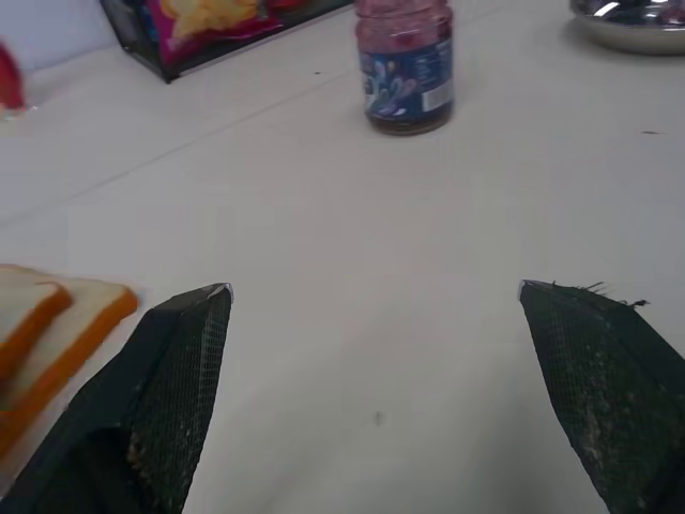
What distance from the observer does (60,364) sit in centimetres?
16.5

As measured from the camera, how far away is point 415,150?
24.7 centimetres

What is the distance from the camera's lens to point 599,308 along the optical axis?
2.92 inches

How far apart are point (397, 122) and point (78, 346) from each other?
0.201 m

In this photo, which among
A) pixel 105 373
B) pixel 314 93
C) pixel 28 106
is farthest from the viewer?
pixel 28 106

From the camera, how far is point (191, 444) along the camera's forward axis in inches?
2.98

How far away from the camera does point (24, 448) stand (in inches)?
5.93

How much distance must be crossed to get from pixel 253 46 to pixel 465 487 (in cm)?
47.2

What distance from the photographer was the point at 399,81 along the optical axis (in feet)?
0.772

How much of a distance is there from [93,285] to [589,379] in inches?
7.67

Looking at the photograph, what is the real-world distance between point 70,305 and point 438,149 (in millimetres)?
202

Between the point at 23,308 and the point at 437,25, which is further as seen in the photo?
the point at 437,25

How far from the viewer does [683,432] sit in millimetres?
61

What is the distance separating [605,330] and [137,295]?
0.193 meters

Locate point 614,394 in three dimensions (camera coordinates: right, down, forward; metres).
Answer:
(0.044, 0.022, 0.067)

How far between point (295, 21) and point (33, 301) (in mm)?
432

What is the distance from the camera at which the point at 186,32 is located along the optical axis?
427 mm

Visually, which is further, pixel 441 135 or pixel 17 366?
pixel 441 135

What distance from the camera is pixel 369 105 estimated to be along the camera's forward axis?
0.262 meters

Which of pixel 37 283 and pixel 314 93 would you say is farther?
pixel 314 93

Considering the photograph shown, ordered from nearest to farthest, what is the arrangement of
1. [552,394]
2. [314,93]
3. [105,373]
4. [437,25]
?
[105,373] < [552,394] < [437,25] < [314,93]

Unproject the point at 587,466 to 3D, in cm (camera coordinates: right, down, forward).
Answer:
(4.4, 3.7, 7.5)

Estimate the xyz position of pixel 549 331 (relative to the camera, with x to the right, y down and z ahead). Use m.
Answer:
(0.043, 0.015, 0.087)
